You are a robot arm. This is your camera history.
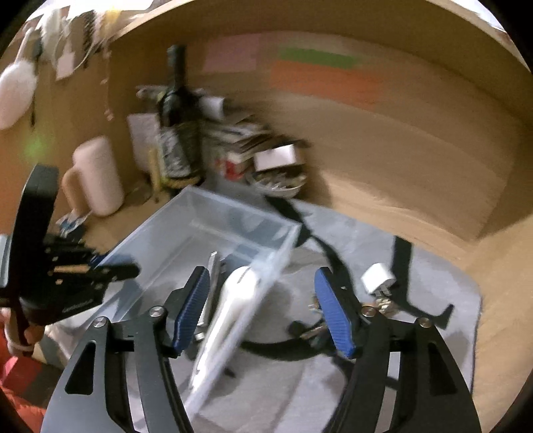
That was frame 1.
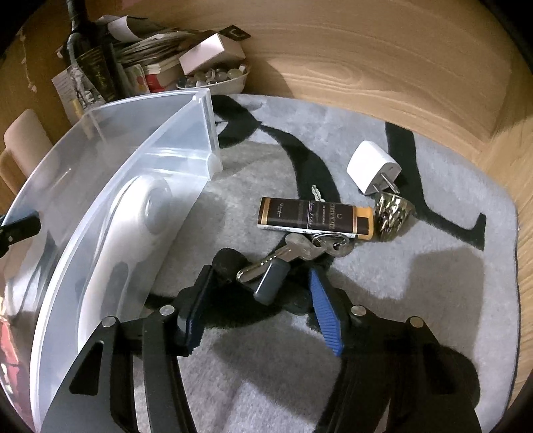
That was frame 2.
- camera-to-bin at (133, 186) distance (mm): 114
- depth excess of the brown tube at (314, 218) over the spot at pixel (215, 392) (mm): 46
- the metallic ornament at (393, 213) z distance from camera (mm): 121
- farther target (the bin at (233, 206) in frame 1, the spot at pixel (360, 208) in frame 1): spot at pixel (360, 208) in frame 1
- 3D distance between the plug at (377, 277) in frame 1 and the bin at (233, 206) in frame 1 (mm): 209
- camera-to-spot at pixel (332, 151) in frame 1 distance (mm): 365
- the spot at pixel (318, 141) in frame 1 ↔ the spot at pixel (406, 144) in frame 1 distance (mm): 172
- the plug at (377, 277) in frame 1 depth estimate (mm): 233
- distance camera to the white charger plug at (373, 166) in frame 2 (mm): 136
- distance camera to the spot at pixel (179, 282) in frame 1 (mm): 246
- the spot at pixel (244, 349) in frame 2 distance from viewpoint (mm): 99
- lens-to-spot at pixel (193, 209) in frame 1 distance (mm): 292
